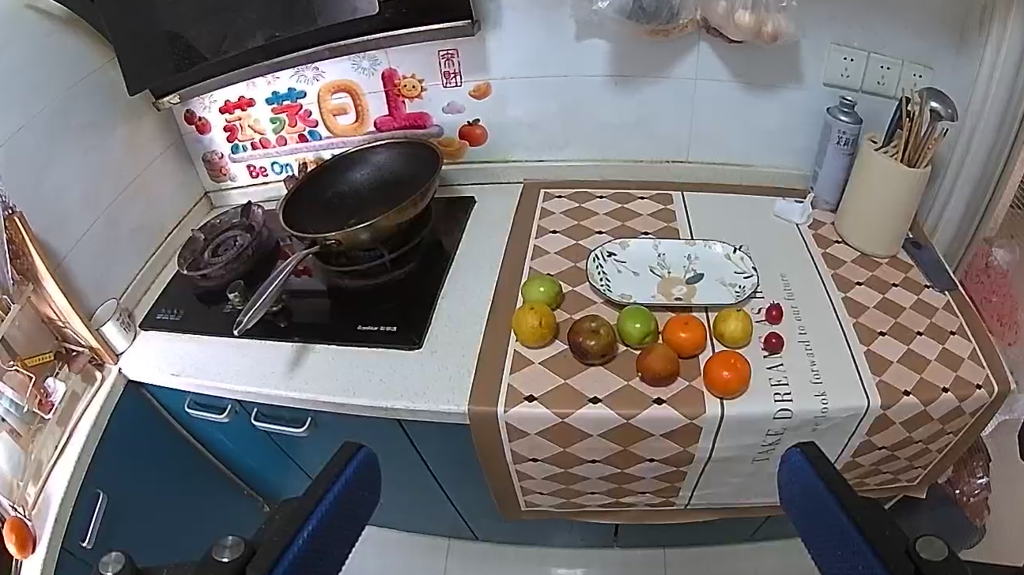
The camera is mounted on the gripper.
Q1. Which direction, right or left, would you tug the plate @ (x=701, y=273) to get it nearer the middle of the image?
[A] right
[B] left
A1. B

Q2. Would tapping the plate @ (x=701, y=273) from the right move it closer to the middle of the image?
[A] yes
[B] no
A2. A

